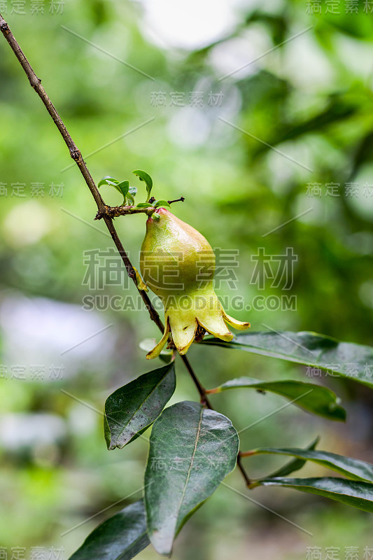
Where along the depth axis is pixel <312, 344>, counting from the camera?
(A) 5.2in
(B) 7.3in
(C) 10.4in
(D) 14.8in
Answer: C
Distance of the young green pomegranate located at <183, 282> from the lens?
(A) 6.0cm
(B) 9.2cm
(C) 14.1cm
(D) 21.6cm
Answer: D
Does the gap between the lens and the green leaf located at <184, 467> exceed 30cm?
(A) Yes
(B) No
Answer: B
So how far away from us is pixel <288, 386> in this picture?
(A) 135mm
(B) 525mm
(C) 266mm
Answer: C
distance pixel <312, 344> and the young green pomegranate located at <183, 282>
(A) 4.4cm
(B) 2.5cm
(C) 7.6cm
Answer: C
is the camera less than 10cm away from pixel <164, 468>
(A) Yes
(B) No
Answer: B
